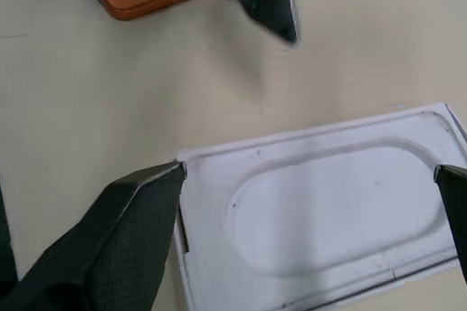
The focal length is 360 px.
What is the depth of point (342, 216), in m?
0.182
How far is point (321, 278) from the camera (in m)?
0.169
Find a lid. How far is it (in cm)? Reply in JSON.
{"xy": [303, 219], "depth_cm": 17.9}
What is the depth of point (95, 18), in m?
0.252
